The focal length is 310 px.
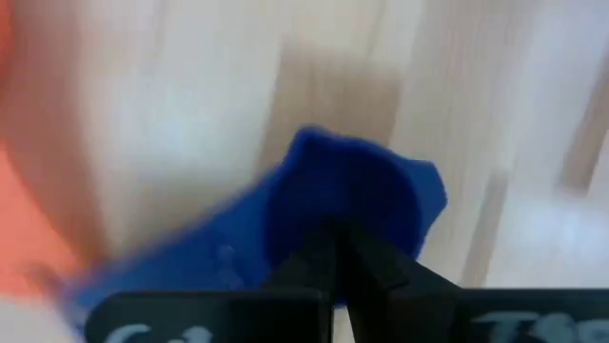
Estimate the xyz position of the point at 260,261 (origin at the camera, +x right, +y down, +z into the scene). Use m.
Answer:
(-0.017, 0.031, 0.109)

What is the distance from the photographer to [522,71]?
115mm

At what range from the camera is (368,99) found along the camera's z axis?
4.36 inches

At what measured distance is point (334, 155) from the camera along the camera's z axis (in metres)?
0.108

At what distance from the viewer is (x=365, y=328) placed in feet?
0.241

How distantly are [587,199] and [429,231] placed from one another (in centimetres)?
6.7

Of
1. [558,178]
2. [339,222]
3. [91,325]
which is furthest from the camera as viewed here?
[558,178]

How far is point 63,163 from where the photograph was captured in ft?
0.340

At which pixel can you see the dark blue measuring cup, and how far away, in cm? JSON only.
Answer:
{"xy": [354, 194], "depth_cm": 10.9}

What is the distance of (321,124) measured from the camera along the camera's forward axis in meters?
0.110

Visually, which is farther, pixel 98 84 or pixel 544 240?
pixel 544 240

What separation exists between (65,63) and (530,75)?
16.5cm

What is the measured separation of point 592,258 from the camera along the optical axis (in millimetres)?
126

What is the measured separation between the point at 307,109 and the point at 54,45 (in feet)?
0.280

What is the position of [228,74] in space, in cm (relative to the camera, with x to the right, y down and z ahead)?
(-2.7, -3.4, 10.5)

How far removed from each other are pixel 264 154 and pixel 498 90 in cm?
9.0

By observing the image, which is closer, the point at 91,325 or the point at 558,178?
the point at 91,325

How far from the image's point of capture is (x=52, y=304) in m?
0.108
